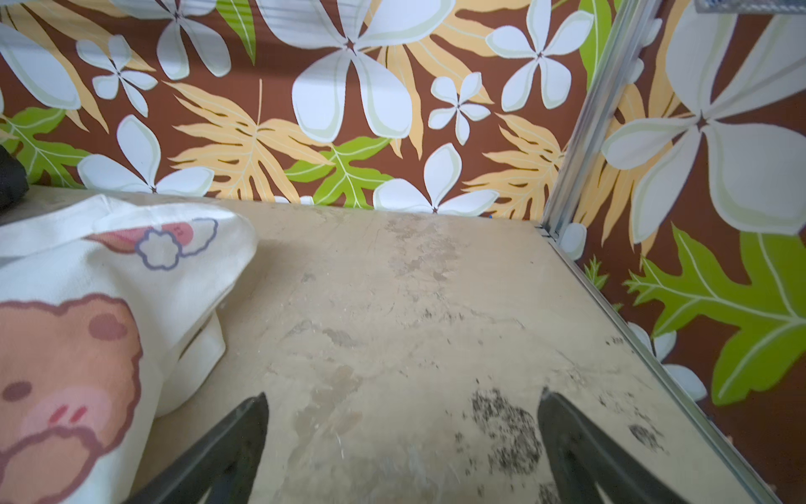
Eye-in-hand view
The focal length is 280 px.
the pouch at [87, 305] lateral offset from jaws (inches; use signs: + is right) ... -6.4
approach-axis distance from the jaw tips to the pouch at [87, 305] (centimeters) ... 5.3
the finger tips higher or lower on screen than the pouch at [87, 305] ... lower
